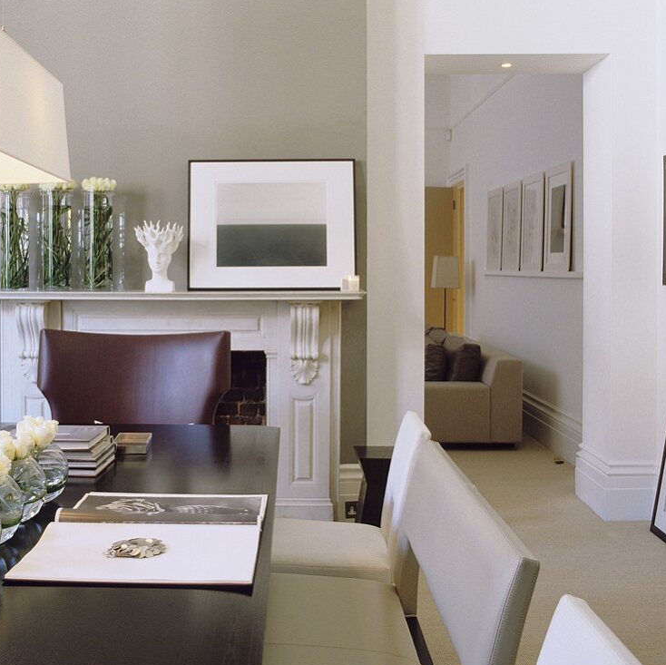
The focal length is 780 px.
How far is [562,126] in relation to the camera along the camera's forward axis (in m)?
5.26

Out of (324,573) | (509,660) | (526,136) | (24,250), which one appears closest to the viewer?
(509,660)

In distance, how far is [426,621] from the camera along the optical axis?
2860 mm

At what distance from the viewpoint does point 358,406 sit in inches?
148

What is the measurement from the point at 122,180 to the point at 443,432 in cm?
288

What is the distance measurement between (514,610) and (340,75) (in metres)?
3.00

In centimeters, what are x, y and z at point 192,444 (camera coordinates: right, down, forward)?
(-38, 30, 211)

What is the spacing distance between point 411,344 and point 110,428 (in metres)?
1.94

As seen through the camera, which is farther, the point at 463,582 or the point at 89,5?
the point at 89,5

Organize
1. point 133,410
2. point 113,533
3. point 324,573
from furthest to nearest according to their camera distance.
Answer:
point 133,410 → point 324,573 → point 113,533

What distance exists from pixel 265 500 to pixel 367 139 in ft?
8.36

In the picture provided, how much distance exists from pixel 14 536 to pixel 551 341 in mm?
4707

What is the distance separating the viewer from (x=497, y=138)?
6883 mm

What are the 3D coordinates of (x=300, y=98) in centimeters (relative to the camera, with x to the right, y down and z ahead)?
(-15, -111, 363)

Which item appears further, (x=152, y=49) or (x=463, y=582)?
(x=152, y=49)

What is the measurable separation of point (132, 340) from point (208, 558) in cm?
163

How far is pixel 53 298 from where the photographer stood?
3.45 meters

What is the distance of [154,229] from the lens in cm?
351

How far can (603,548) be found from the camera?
357 cm

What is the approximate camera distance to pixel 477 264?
775cm

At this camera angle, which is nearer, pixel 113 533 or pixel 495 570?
pixel 495 570

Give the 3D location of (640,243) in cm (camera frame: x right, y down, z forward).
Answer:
(148, -44, 390)

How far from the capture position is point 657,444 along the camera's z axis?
3970 millimetres
